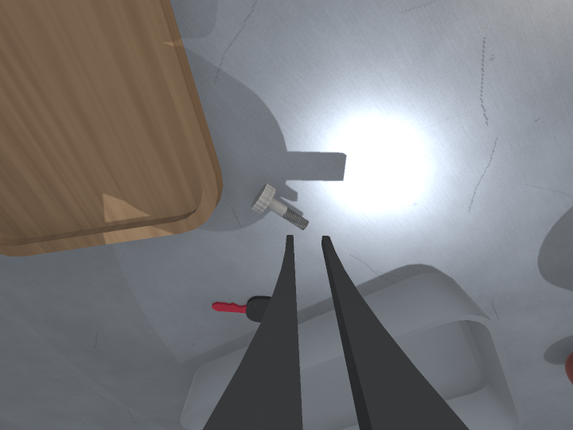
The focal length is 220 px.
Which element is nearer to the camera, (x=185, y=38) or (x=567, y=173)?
(x=185, y=38)

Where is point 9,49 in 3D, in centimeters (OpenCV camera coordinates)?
(-10.4, -6.2, 8.4)

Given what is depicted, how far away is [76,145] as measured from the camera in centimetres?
10.1

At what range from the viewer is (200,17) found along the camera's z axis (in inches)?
3.26

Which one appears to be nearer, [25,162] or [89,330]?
[25,162]

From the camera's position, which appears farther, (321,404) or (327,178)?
(321,404)

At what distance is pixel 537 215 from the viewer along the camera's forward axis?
0.399ft

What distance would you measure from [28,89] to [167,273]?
10.4cm

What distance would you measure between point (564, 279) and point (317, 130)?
7.34 inches

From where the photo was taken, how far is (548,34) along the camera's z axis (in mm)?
86

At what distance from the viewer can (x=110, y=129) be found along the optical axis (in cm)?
9.8

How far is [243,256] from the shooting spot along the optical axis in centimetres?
13.3

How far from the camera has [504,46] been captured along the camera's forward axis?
0.087m

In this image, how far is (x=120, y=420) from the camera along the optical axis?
228 mm

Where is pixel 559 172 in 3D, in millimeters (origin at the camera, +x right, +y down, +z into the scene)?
(134, -21, 111)

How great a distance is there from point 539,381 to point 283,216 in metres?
0.283

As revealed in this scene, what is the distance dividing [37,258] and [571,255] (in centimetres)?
31.9
